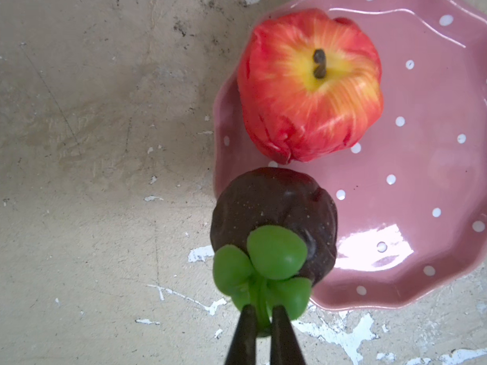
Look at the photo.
**Question:** Could a parallel gripper set to 2 inches close around the red apple?
**Answer:** nope

**Question:** How far into the scene is the dark purple fruit, counting from the camera (inches)? Number only.
**Answer:** 4.2

